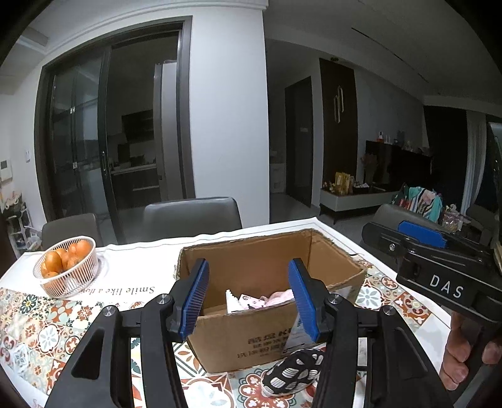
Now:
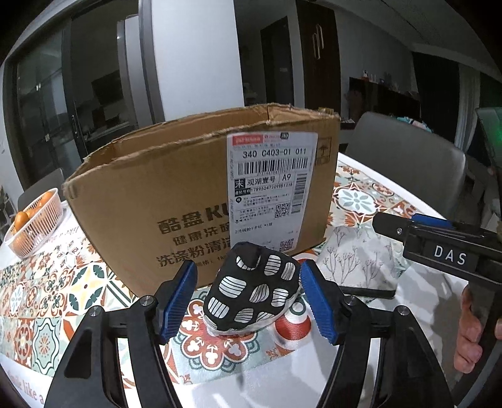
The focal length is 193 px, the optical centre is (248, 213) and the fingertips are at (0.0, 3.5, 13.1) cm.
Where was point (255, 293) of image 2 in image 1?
[301, 374]
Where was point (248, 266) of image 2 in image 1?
[303, 363]
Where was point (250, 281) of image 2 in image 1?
[301, 369]
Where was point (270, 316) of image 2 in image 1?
[304, 384]
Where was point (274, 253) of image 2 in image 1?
[314, 352]
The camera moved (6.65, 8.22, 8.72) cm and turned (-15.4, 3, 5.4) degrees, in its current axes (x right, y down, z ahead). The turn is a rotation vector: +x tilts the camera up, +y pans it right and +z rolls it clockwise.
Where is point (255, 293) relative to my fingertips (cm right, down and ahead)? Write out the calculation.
In image 1: (301, 374)
Lens distortion: too large to triangulate
Estimated depth ≈ 13.4 cm
Right of the camera ≈ 0.5 cm
Down from the camera ≈ 5.9 cm
From the fingertips = (right, down, depth) − fingertips = (0.5, 5.9, 13.4) − (0.0, 3.5, 13.1) = (0.5, 2.4, 0.3) cm
Between the fingers? no
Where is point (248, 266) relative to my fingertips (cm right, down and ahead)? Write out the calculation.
In image 1: (303, 363)
Lens distortion: too large to triangulate
Estimated depth ≈ 12.6 cm
Right of the camera = (x − centre x) × depth ÷ focal length = (248 − 248) × 12.6 ÷ 193 = 0.0 cm
Down from the camera = (y − centre y) × depth ÷ focal length = (266 − 213) × 12.6 ÷ 193 = 3.5 cm
From the fingertips = (right, down, depth) − fingertips = (0.0, 3.5, 12.6) − (0.0, 3.5, 13.1) = (0.0, 0.0, -0.5) cm
Between the fingers? yes
